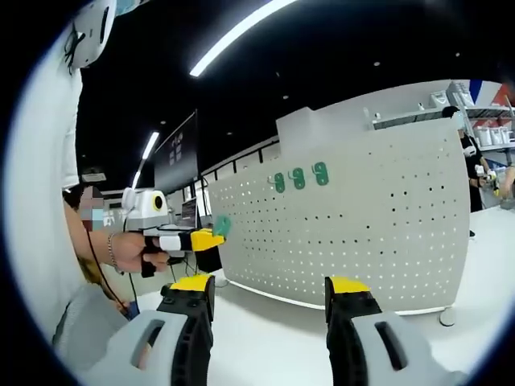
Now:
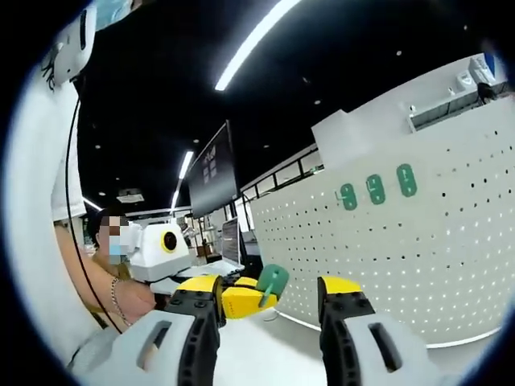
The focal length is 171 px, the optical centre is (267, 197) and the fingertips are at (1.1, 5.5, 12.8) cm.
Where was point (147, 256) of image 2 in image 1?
[143, 210]
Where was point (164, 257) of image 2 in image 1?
[154, 213]
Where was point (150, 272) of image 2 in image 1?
[144, 222]
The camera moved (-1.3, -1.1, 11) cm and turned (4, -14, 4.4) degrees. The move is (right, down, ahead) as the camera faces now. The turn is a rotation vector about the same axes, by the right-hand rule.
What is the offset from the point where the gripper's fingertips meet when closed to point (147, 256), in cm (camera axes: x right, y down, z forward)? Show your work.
In image 1: (143, 210)
Lens distortion: too large to triangulate
Depth ≈ 14.5 cm
Right of the camera ≈ -13.1 cm
Down from the camera ≈ 6.4 cm
Offset = (right, down, depth) − fingertips = (-13.1, 6.4, 14.5) − (1.1, 5.5, 12.8) = (-14.2, 0.9, 1.7) cm
Between the fingers? no
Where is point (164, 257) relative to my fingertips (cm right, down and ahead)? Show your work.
In image 1: (154, 213)
Lens distortion: too large to triangulate
Depth ≈ 16.0 cm
Right of the camera ≈ -11.7 cm
Down from the camera ≈ 6.8 cm
Offset = (right, down, depth) − fingertips = (-11.7, 6.8, 16.0) − (1.1, 5.5, 12.8) = (-12.8, 1.3, 3.2) cm
Between the fingers? no
